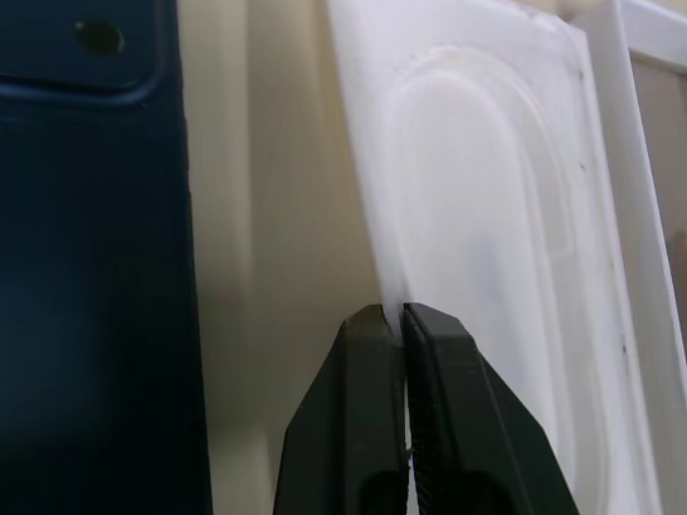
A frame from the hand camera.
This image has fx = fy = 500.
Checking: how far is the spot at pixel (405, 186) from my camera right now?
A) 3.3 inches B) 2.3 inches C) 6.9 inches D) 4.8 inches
D) 4.8 inches
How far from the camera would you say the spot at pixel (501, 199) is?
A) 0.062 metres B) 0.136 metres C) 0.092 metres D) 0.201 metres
B) 0.136 metres
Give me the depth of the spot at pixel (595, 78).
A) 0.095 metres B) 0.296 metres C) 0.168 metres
C) 0.168 metres
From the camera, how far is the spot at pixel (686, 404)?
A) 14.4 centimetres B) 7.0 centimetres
A) 14.4 centimetres
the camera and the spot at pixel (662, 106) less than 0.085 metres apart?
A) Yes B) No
B) No
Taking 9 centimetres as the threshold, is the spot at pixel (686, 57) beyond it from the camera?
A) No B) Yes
B) Yes
